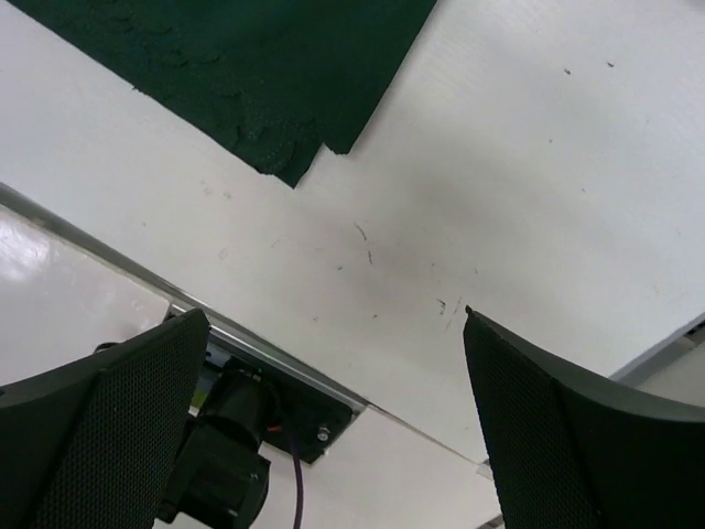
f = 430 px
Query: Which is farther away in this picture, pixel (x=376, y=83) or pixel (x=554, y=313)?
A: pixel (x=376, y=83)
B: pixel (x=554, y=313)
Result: B
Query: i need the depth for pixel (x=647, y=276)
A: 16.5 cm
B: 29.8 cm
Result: B
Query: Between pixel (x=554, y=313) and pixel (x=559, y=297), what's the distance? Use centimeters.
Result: 1.5 cm.
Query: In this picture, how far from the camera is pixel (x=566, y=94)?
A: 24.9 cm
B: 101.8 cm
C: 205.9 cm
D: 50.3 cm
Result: A
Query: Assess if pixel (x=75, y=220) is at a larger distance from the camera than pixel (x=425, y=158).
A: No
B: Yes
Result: B
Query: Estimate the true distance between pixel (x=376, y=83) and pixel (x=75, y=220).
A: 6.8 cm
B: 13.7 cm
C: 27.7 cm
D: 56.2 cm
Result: C
